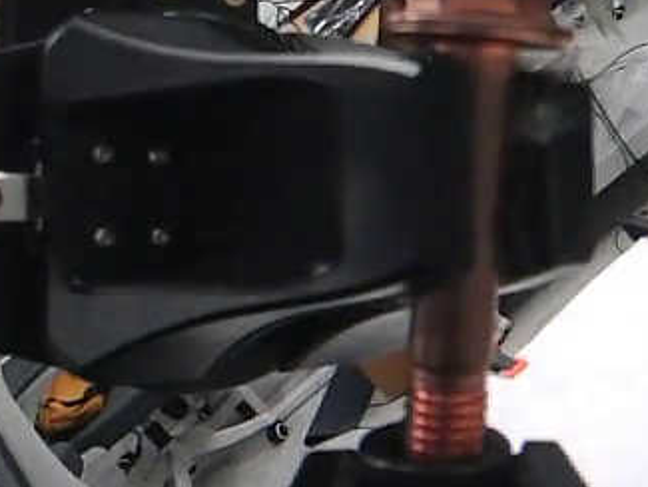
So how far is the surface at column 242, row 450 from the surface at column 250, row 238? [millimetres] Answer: 2491 mm
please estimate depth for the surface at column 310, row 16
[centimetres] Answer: 258.7 cm
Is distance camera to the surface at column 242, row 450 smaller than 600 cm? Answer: yes
